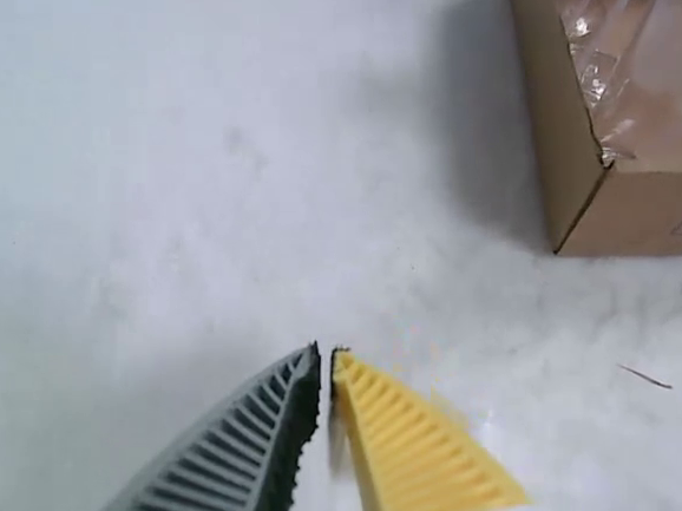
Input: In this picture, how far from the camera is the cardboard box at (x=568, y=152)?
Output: ~6.7 inches.
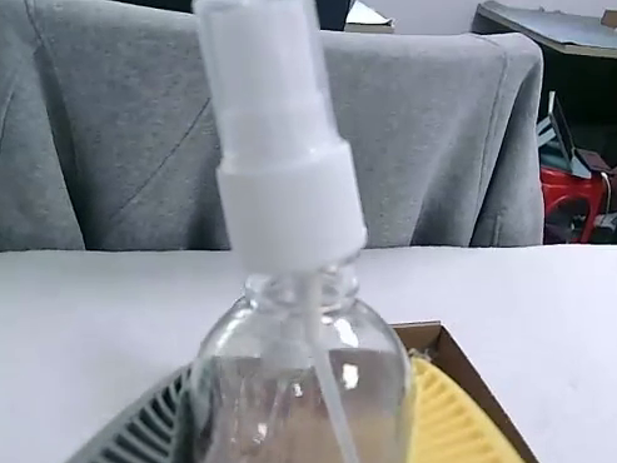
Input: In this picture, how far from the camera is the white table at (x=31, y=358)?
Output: ~14.4 inches.
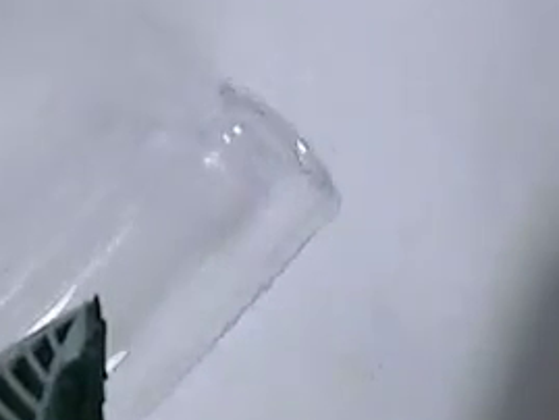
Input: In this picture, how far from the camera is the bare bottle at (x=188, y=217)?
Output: ~8.6 inches.
